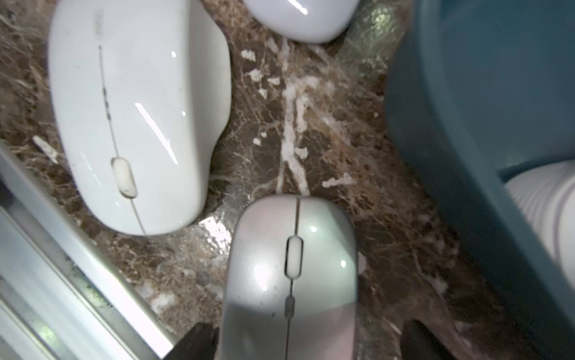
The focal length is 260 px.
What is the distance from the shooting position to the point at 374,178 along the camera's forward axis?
0.414ft

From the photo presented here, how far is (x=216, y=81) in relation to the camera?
4.69 inches

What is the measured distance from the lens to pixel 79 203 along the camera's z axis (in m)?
0.133

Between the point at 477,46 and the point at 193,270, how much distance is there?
172mm

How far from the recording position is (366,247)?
12.6 cm

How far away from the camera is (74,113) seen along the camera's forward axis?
0.105m

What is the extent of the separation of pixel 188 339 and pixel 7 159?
0.421 feet

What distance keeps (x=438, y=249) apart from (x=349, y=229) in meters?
0.052

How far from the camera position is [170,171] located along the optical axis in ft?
0.348

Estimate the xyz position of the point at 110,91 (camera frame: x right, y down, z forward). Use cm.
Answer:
(-6.4, -3.0, 10.1)

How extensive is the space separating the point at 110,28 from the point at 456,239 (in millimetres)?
170

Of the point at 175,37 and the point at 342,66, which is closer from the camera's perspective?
the point at 175,37

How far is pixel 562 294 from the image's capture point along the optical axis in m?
0.058

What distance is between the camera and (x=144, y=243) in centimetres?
13.1

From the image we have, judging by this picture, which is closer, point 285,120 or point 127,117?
point 127,117

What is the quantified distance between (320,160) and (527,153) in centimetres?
10.3

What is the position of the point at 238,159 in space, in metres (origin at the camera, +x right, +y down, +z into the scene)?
(-0.023, -0.009, 0.129)

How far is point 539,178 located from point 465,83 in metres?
0.052

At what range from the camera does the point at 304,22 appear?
0.379 ft

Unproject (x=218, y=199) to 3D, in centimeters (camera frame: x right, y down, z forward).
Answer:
(-3.3, 0.9, 13.0)

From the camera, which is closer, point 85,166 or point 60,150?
point 85,166
